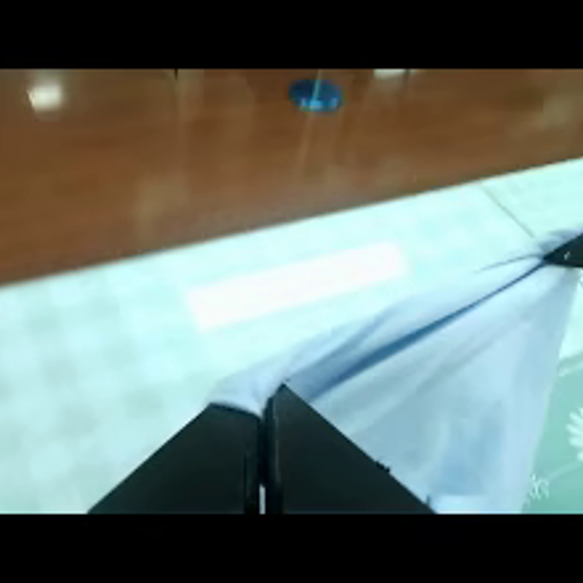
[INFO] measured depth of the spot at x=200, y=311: 84.0 cm.
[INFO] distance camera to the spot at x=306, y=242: 96.4 cm.
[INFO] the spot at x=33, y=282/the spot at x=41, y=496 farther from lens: The spot at x=33, y=282.
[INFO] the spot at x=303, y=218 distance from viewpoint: 100.5 cm.
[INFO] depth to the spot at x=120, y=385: 74.4 cm.
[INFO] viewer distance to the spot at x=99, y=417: 71.1 cm.
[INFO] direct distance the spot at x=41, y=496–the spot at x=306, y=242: 51.4 cm.
